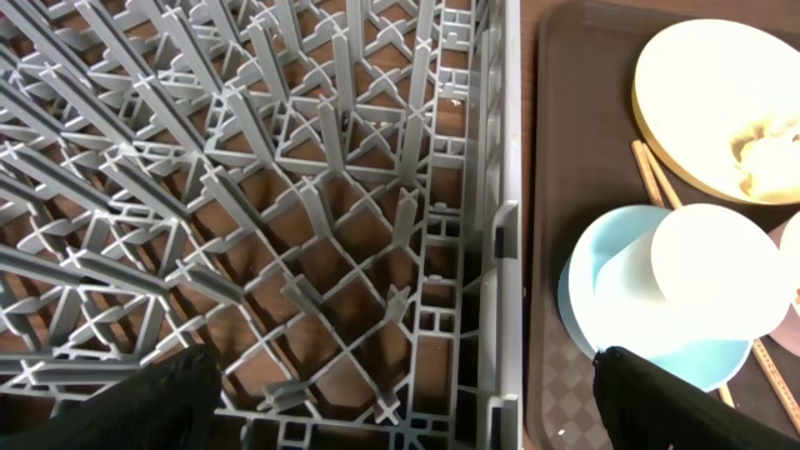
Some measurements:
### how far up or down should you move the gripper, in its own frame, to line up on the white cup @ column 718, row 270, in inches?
down 1.7 inches

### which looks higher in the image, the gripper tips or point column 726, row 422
the gripper tips

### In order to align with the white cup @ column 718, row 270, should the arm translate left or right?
right

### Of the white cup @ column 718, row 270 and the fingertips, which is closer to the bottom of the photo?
the fingertips

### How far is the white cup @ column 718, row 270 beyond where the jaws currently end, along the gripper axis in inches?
4.4 inches

